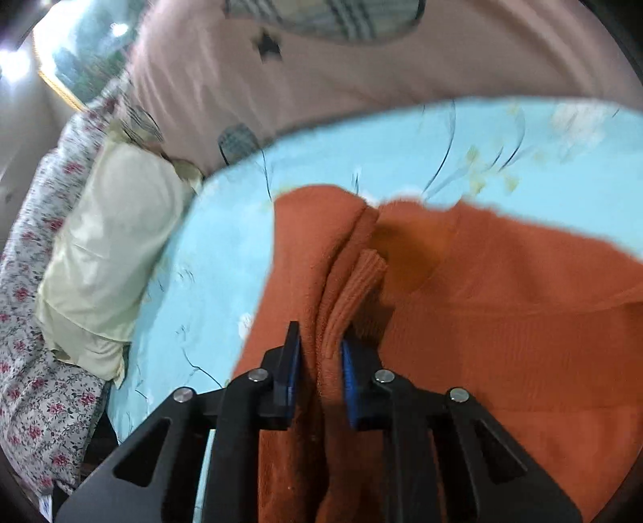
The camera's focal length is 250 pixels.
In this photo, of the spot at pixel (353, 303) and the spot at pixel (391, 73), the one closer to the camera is the spot at pixel (353, 303).
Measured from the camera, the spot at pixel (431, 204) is 18.6 cm away.
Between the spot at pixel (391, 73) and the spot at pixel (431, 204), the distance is 14.9 cm.
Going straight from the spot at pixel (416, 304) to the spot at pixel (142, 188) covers 62.2 cm.
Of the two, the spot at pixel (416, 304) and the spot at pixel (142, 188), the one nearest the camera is the spot at pixel (416, 304).
